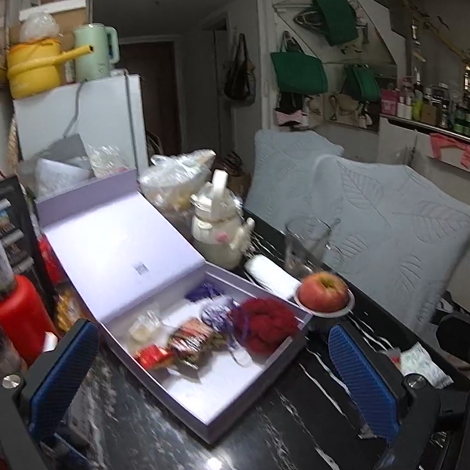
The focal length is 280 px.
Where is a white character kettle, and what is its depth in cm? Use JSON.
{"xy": [221, 235], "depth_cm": 51.9}
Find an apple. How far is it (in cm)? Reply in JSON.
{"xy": [322, 293], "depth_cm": 38.4}
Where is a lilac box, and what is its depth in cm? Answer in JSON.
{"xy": [122, 255], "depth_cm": 47.3}
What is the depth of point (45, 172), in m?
0.57
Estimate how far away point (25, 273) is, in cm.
38.0
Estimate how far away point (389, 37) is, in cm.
122.4
